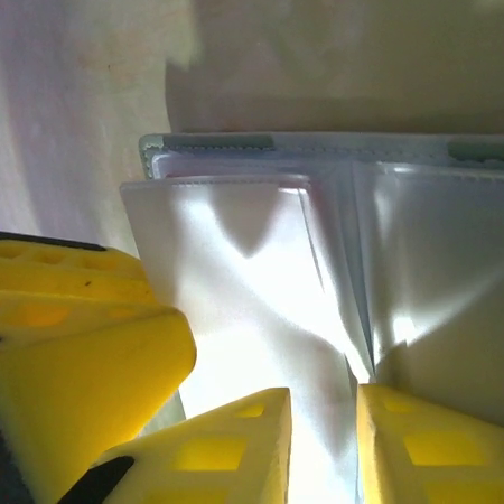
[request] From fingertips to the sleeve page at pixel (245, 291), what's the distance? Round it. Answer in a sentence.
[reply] The gap from the gripper tips to the sleeve page at pixel (245, 291) is around 0.03 metres.
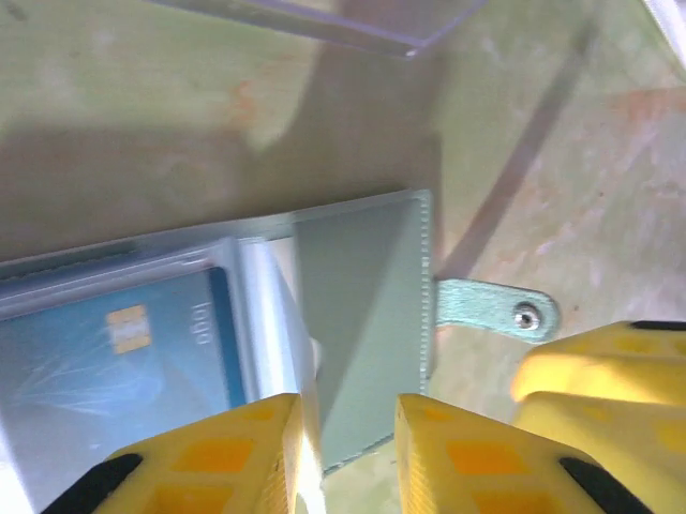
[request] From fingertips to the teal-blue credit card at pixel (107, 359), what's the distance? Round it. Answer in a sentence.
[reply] The gap from the gripper tips to the teal-blue credit card at pixel (107, 359) is around 0.06 metres.
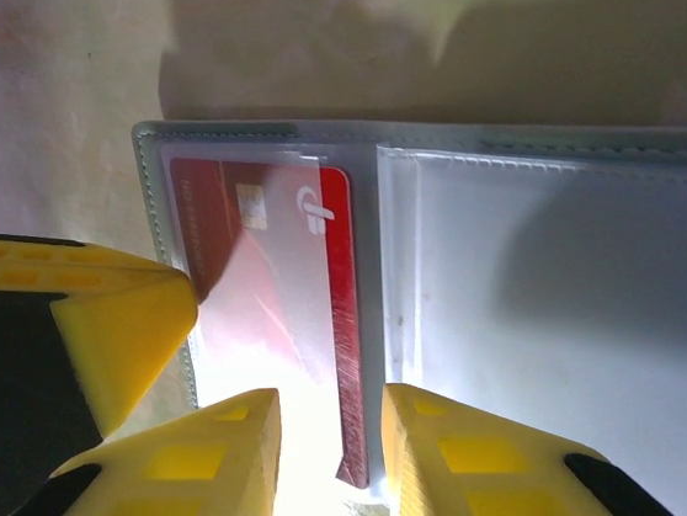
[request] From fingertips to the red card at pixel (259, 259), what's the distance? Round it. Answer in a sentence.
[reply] The gap from the gripper tips to the red card at pixel (259, 259) is around 0.04 metres.
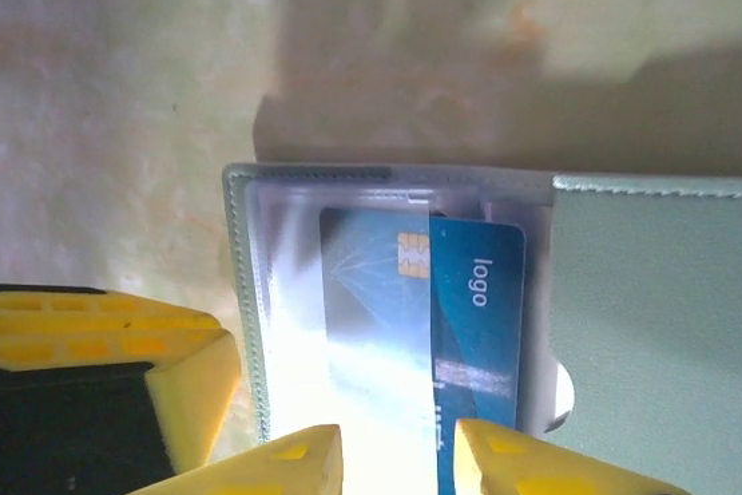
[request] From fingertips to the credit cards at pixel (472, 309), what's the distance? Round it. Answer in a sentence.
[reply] The gap from the gripper tips to the credit cards at pixel (472, 309) is around 0.04 metres.
